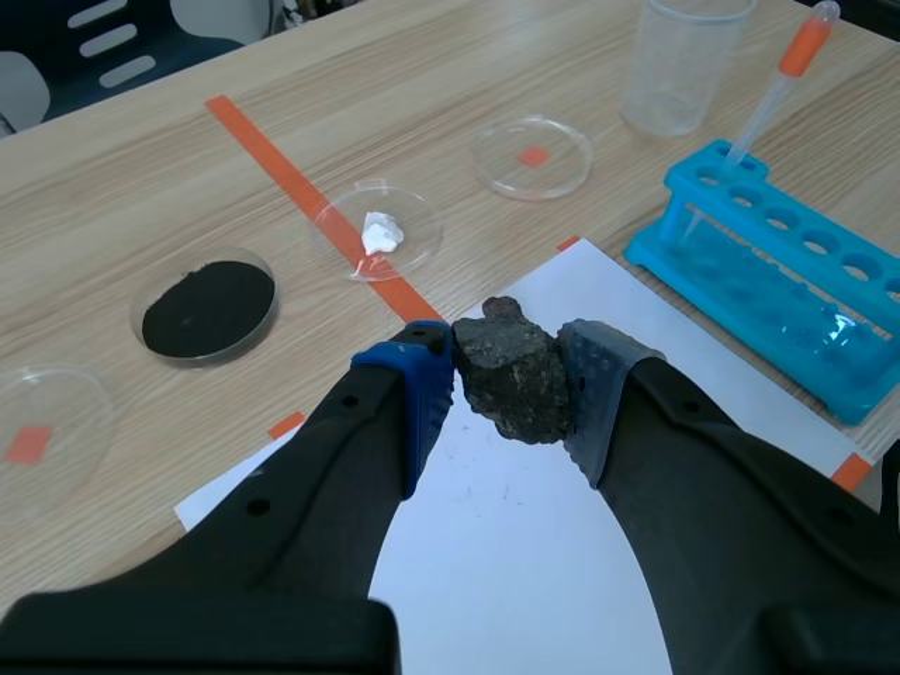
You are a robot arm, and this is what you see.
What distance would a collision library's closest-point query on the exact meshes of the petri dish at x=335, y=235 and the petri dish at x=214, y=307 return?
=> about 3.0 cm
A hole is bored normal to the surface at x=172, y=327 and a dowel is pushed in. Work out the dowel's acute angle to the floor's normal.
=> about 2°
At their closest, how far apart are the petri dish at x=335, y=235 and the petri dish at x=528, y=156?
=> about 5.0 cm
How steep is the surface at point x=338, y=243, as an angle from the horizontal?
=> about 1°
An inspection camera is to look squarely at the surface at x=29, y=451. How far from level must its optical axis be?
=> about 89°
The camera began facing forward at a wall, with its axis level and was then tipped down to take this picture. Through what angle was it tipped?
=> about 55°
